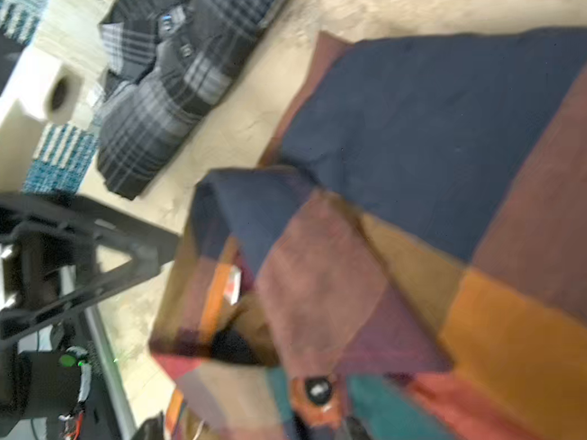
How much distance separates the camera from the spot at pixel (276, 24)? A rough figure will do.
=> 33 centimeters
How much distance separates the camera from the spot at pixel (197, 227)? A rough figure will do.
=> 23 centimeters
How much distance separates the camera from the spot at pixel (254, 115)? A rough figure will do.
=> 32 centimeters
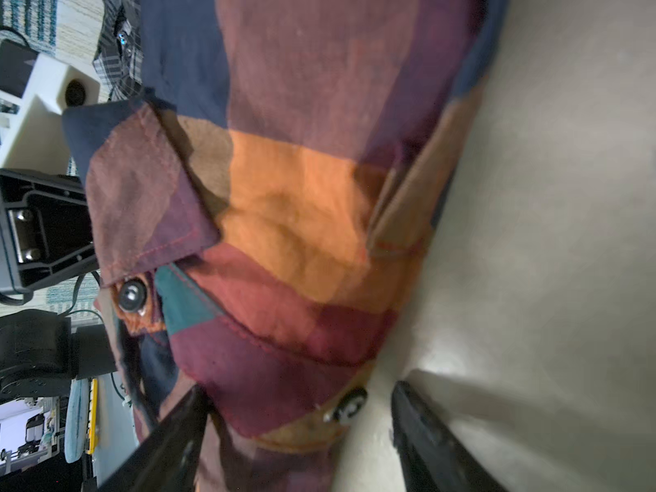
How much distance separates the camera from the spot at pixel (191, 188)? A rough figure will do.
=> 9 centimeters
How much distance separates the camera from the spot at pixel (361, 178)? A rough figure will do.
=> 6 centimeters
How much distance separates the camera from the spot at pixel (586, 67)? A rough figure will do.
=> 7 centimeters
